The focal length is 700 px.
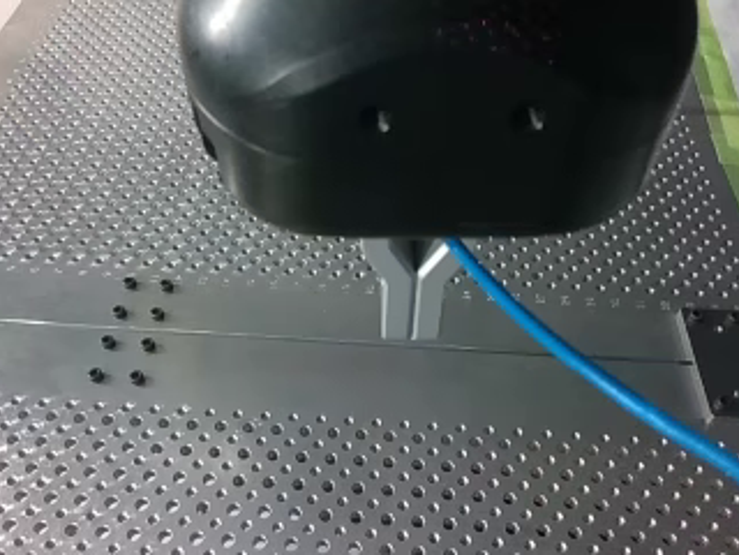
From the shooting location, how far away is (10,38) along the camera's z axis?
815 millimetres

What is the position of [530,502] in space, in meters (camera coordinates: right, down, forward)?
(0.105, 0.148, 0.460)

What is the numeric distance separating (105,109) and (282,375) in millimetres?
386

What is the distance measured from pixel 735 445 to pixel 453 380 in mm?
198

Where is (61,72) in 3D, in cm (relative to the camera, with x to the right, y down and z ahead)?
(-33.8, -22.4, 77.3)

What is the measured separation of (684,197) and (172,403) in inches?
19.37

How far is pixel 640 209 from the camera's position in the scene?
65.1 cm

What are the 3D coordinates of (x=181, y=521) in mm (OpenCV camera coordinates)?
(-121, 156, 445)

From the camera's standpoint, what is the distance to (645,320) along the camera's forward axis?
1.853 feet

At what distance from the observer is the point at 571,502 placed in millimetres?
461

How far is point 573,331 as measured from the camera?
21.84 inches

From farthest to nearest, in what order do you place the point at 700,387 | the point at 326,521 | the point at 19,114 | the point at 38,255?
the point at 19,114 > the point at 38,255 > the point at 700,387 > the point at 326,521

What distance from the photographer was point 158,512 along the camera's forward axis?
0.45 meters

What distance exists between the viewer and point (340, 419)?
1.632ft

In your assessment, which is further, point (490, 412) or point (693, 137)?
point (693, 137)

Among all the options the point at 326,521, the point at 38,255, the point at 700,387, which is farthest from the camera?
the point at 38,255

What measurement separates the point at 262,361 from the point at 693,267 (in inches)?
14.65

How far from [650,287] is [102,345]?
1.449ft

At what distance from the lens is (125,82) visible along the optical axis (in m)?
0.77

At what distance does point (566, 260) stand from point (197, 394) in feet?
1.07

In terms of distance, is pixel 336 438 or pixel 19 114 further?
pixel 19 114

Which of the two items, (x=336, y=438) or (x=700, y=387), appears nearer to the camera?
(x=336, y=438)

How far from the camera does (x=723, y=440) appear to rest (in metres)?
0.49
